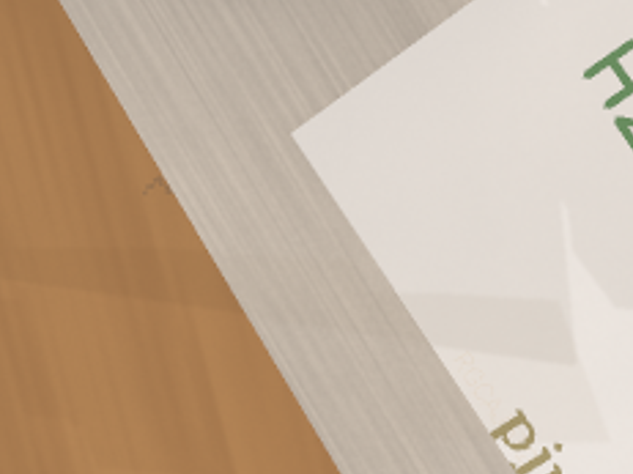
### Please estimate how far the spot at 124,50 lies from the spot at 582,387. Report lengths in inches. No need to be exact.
3 inches.

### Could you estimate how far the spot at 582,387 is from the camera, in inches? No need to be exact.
6 inches.

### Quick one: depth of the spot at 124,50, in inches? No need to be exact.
7 inches.

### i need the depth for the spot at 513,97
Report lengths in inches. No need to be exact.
6 inches.

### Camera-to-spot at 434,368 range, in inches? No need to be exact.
7 inches.

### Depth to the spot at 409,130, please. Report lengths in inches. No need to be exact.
7 inches.

